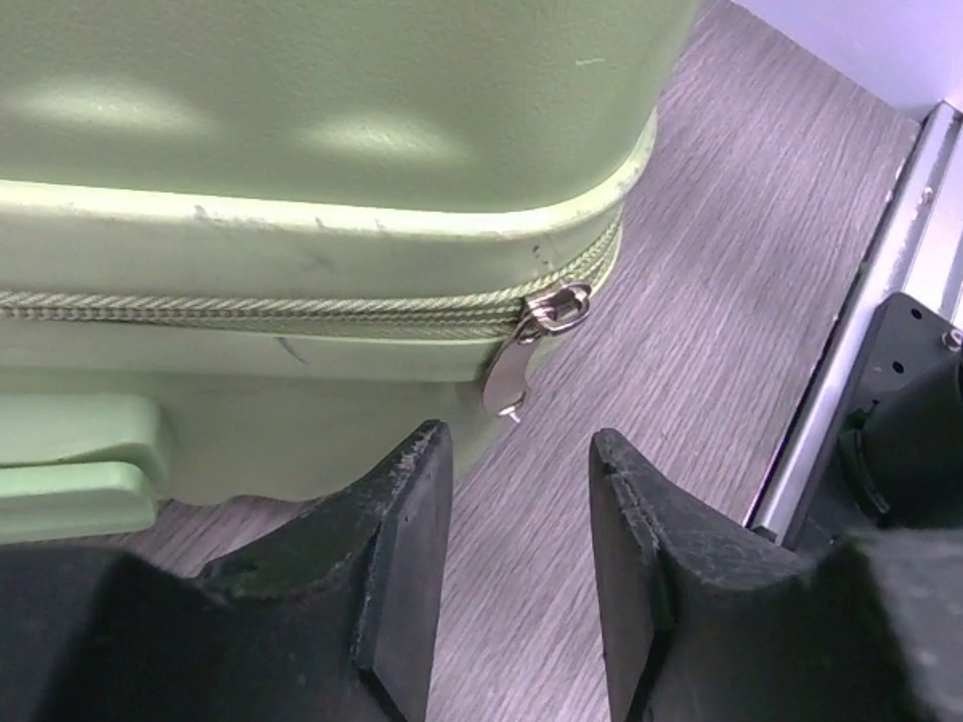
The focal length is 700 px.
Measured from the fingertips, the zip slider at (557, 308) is 4.4 cm away.
